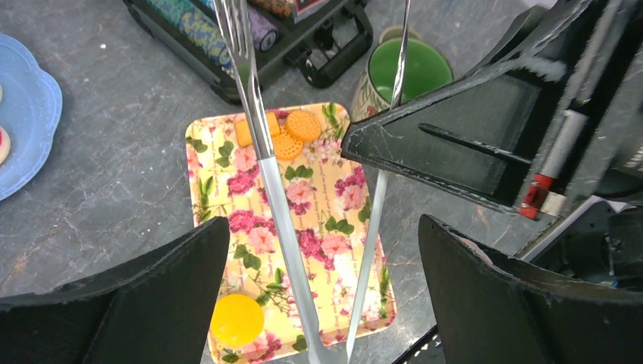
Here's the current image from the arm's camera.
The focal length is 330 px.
[request] Taking error as where the robot ended minus where it should be, in image x increasing rightward: if it should be at the green-lined mug but ended at the yellow biscuit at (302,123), is the error positive or negative? Answer in JSON.
[reply] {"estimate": "negative"}
[request] If the green-lined mug were removed, would the number of items to the right of the gripper, from the camera's view, go down? Answer in JSON.
[reply] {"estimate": "yes"}
